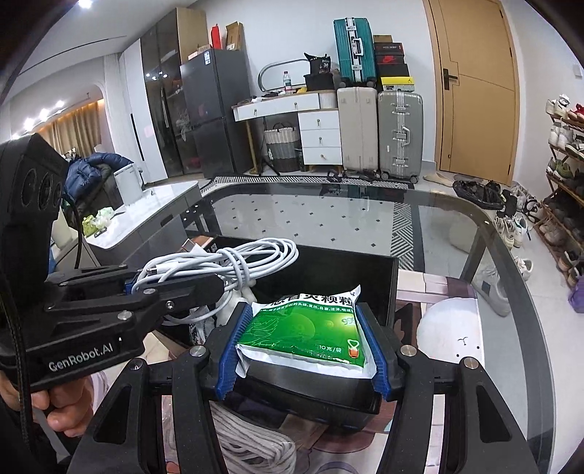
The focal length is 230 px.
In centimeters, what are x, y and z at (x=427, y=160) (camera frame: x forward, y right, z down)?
(183.8, 123.3, -90.8)

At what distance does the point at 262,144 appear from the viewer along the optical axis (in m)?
2.120

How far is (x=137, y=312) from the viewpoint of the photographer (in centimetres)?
7.9

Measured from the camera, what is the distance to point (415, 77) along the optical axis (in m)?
1.362

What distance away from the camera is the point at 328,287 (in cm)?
19.9

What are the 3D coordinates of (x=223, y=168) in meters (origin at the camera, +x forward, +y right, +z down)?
(2.183, -0.856, -0.903)

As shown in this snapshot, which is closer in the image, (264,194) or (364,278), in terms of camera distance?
(364,278)

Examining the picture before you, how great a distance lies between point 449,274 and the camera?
256 mm

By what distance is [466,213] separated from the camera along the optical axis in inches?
15.21

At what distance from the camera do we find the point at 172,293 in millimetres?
107

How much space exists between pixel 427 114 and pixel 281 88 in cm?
141.5

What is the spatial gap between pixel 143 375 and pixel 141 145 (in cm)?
370.4

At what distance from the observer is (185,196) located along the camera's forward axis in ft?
3.147

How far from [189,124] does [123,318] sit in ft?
9.034

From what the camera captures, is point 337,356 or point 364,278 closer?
point 337,356

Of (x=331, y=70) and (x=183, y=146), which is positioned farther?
(x=183, y=146)

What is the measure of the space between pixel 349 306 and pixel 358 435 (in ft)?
0.357

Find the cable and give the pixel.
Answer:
(234, 261)
